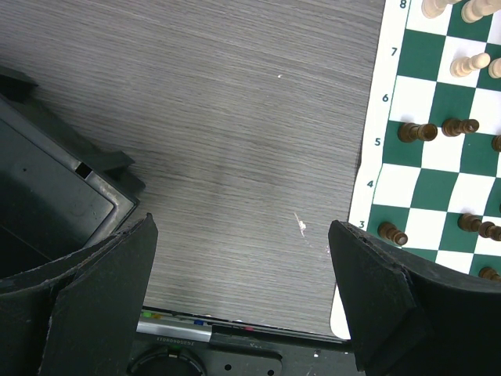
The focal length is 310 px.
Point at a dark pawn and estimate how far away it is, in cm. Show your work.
Location: (411, 132)
Edges: (398, 132), (437, 132)
Apparent size = 437 - 398 = 39 px
True size ~ 3.2 cm
Distance = focal length * true size / apparent size = 310 * 3.2 / 39 = 25.4 cm
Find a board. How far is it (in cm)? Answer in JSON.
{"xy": [416, 186], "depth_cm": 27.1}
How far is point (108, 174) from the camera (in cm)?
18.9
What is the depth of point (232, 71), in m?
0.243
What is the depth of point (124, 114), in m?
0.241
